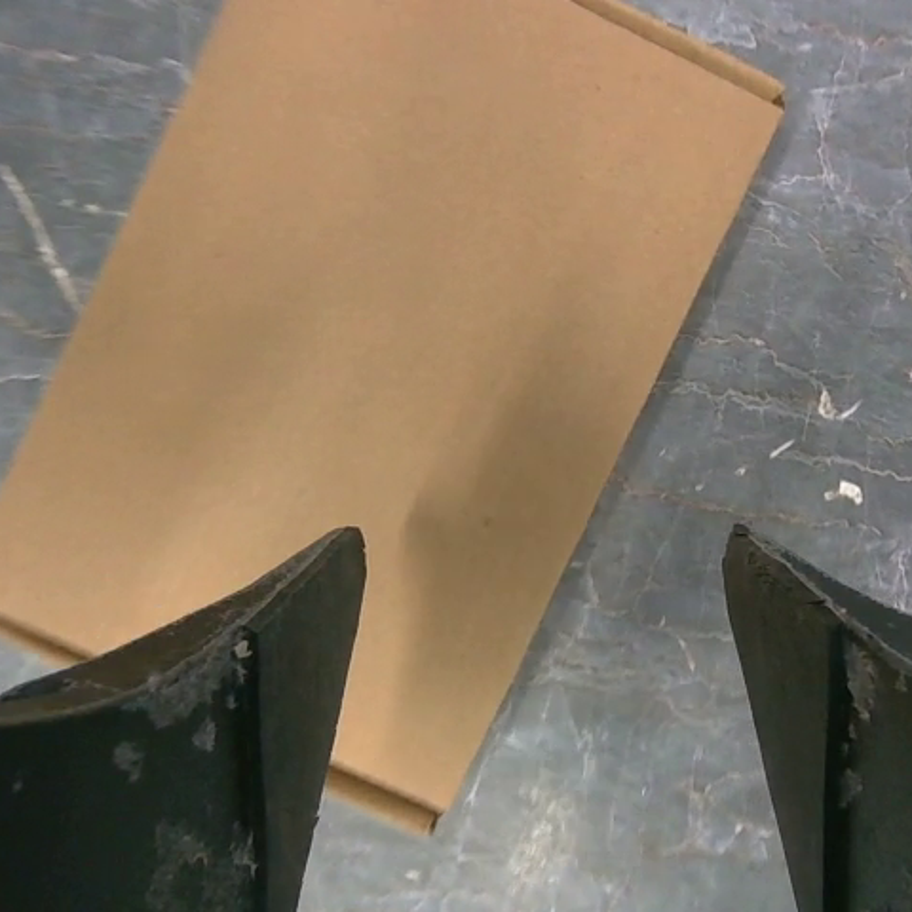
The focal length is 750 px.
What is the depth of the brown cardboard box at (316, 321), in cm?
17.6
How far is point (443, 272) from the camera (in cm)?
17.6
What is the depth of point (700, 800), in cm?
21.2
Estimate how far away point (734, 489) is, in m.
0.210
